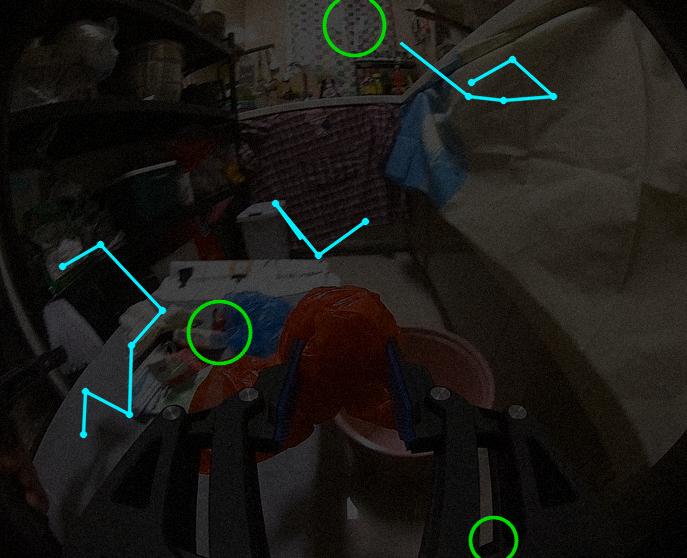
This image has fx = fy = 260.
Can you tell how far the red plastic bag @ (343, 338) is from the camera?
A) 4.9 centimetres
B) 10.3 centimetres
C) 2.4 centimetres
B
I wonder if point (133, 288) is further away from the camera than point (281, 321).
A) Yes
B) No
A
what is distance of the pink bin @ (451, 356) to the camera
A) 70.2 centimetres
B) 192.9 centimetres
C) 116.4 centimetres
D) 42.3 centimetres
D
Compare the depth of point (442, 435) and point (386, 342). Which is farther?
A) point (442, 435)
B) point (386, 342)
B
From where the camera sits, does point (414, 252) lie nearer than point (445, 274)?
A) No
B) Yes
A
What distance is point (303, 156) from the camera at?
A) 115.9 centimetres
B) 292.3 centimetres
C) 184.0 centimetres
A
